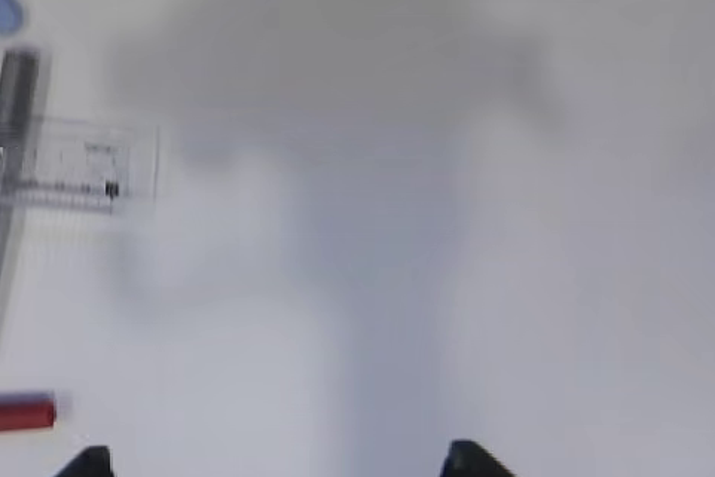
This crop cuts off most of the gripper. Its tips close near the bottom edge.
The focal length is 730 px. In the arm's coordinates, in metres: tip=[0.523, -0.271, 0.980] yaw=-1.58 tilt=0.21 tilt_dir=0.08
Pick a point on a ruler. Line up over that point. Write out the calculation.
Ruler: pixel (70, 170)
Where the gripper would land: (276, 272)
Gap right in the picture ≈ -0.082 m
Gap up in the picture ≈ 0.042 m
Picture right, in the arm's axes = (cos(yaw), sin(yaw)) = (cos(-1.58), sin(-1.58)) = (-0.009, -1.000)
Picture up, in the arm's axes = (-sin(yaw), cos(yaw)) = (1.000, -0.009)
Move = gap right × picture right + gap up × picture up = -0.082 × (-0.009, -1.000) + 0.042 × (1.000, -0.009) = (0.043, 0.082) m
New position = tip + move = (0.523, -0.271) + (0.043, 0.082) = (0.566, -0.189) m
Distance to move = √(0.043² + 0.082²) = 0.093 m
Lined up to begin with (within 0.02 m)? 0.093 ≥ 0.02, so no
